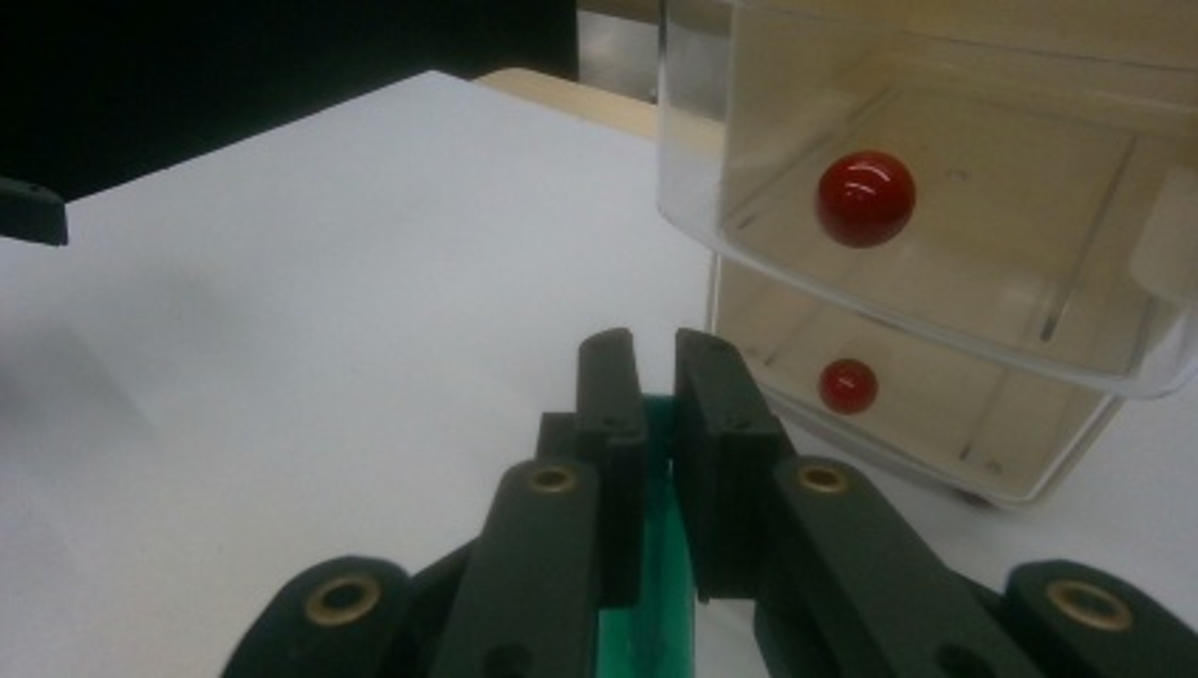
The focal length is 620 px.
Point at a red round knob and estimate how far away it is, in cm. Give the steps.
Position in the image: (866, 199)
Endpoints: (866, 151), (866, 247)
Size in the image = 247 − 151 = 96 px
True size ≈ 1.7 cm
Depth = focal length × true size ÷ size in the image = 620 × 1.7 ÷ 96 = 11.0 cm
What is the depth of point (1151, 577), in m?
0.200
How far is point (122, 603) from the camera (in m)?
0.210
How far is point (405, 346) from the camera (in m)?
0.299
